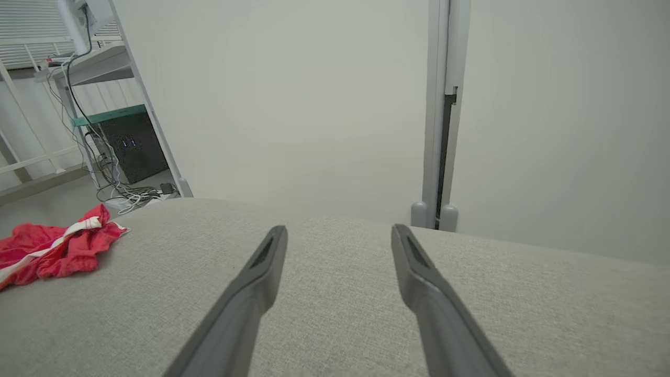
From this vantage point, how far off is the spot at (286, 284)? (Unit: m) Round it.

0.25 m from the camera.

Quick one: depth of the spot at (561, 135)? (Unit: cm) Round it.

It's roughly 45 cm from the lens.

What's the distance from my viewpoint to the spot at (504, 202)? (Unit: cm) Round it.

55 cm, roughly.

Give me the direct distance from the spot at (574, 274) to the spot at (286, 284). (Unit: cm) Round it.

I get 27 cm.

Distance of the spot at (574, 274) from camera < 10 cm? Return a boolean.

false

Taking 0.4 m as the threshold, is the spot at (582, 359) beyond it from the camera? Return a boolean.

false

